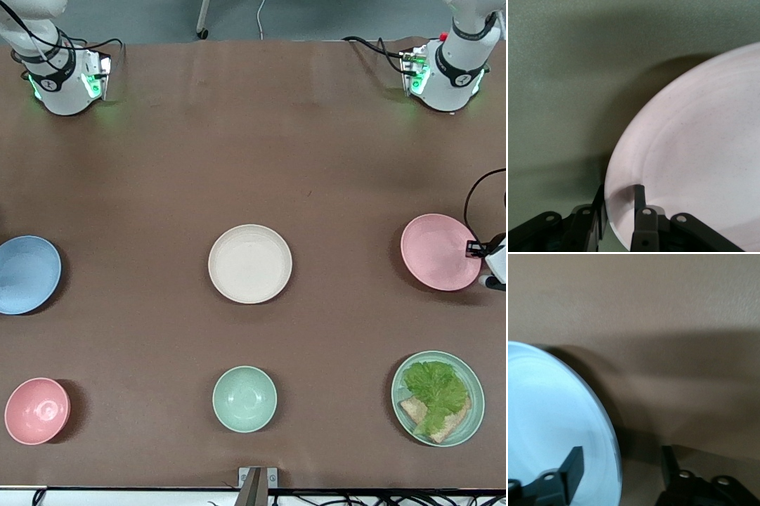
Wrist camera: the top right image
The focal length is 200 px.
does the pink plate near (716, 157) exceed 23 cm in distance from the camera No
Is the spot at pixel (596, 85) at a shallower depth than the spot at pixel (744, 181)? Yes
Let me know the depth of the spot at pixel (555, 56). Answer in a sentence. The camera is 12.1 cm from the spot at pixel (555, 56).
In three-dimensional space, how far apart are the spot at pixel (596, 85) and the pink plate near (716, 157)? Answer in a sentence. It's about 9.9 cm.
